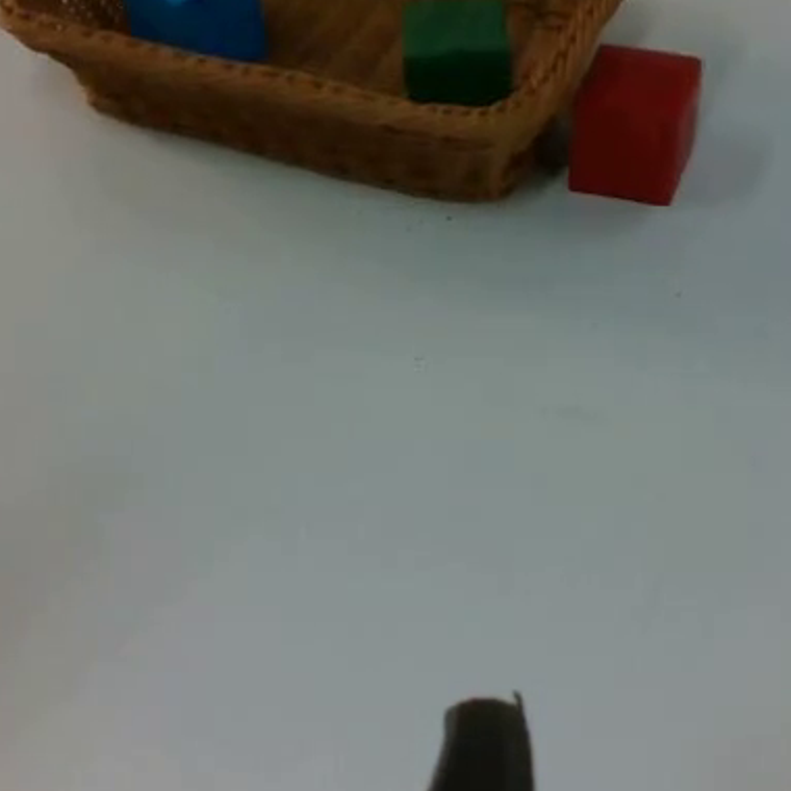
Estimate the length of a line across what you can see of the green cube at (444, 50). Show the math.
True size ≈ 4.8 cm
Edges: (404, 50), (511, 50)
Size in pixels = 511 - 404 = 107 px
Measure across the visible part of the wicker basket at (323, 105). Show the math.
True size ≈ 25.9 cm
Edges: (44, 53), (590, 53)
Size in pixels = 590 - 44 = 546 px
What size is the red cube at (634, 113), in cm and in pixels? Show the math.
True size ≈ 6.5 cm
Edges: (624, 196), (643, 51)
Size in pixels = sqrt((643 - 624)^2 + (196 - 51)^2) = 146 px
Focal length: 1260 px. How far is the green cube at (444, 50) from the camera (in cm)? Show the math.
Depth = focal length * true size / size in pixels = 1260 * 4.8 / 107 = 56.5 cm
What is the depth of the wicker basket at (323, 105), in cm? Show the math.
Depth = focal length * true size / size in pixels = 1260 * 25.9 / 546 = 59.8 cm
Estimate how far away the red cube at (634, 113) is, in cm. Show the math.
Depth = focal length * true size / size in pixels = 1260 * 6.5 / 146 = 56.1 cm
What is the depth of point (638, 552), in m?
0.468
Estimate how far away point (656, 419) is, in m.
0.509
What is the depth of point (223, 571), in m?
0.475
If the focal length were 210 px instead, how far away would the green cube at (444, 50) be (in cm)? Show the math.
Depth = focal length * true size / size in pixels = 210 * 4.8 / 107 = 9.4 cm
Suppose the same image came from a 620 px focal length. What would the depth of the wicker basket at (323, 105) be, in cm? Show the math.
Depth = focal length * true size / size in pixels = 620 * 25.9 / 546 = 29.4 cm
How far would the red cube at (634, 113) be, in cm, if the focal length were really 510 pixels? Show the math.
Depth = focal length * true size / size in pixels = 510 * 6.5 / 146 = 22.7 cm
